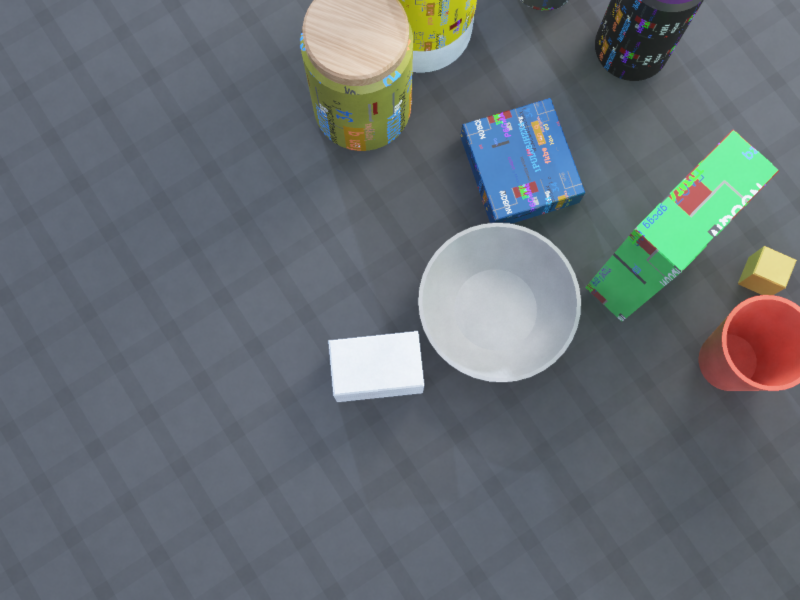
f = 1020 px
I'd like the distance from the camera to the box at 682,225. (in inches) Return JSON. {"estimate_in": 25.3}
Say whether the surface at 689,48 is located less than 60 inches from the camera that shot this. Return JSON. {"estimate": true}
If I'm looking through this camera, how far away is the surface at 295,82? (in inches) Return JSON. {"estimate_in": 33.3}
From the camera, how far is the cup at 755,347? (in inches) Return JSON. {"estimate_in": 31.2}
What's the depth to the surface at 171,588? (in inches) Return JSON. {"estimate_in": 30.1}
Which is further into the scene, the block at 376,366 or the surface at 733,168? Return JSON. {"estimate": "block at 376,366"}
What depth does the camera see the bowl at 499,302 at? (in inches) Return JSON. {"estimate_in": 31.7}
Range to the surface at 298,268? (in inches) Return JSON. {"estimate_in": 32.1}
